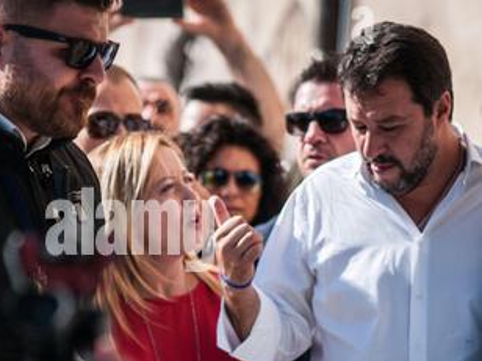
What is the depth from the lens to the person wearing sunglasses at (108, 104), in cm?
479.7
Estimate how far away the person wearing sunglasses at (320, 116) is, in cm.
438.3
